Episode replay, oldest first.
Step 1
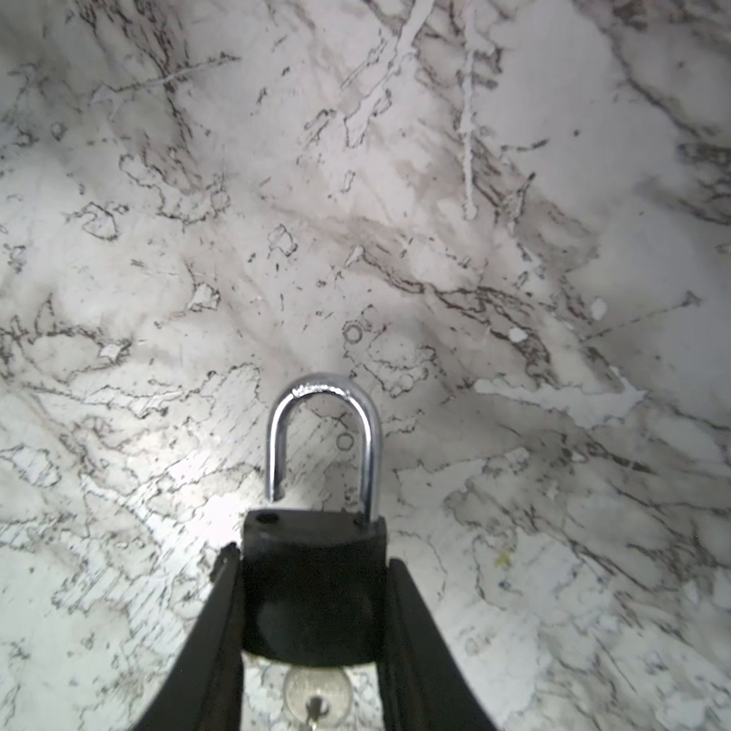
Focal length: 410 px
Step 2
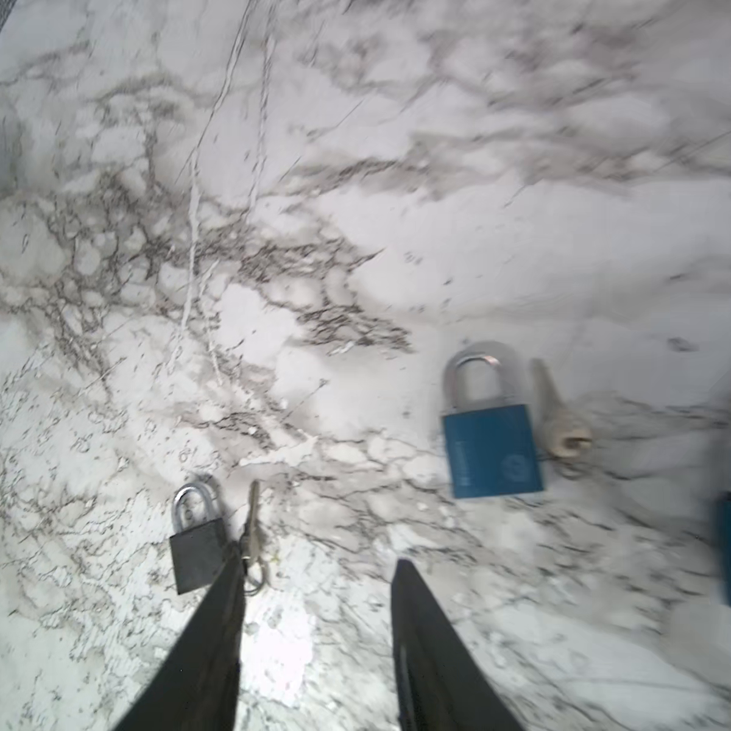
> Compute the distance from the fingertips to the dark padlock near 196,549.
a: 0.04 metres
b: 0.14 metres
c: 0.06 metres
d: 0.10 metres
b
